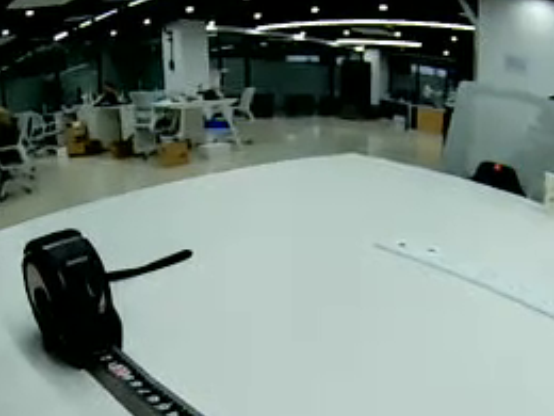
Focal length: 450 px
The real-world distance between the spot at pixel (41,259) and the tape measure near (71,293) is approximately 0.033 m.
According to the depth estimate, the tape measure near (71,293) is 0.270 m from the camera.
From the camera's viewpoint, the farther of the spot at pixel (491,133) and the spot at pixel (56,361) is the spot at pixel (491,133).
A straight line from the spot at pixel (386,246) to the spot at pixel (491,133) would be 0.754 m long.
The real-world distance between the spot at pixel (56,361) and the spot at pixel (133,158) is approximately 4.739 m.
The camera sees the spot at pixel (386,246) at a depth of 0.518 m.
